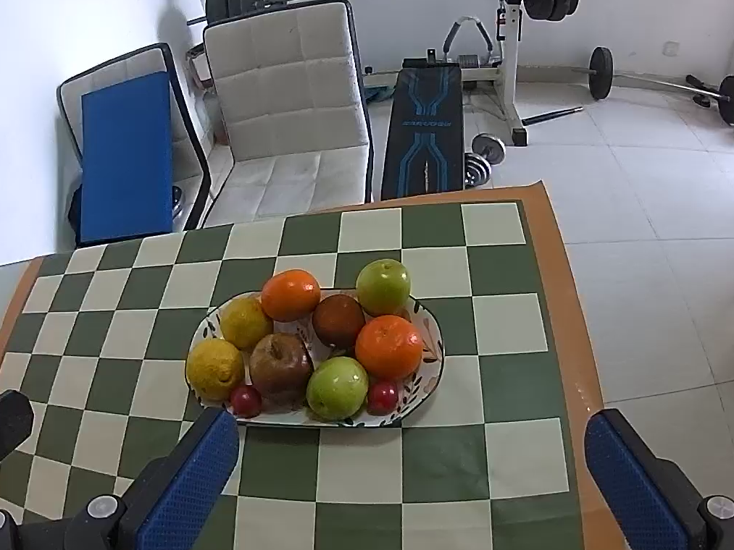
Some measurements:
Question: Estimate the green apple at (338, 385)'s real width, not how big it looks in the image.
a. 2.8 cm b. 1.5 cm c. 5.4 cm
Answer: c

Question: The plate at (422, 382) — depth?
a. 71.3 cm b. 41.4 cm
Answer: b

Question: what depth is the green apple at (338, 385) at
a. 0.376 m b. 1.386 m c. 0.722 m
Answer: a

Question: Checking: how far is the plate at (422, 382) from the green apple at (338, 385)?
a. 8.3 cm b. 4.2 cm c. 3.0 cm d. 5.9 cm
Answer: a

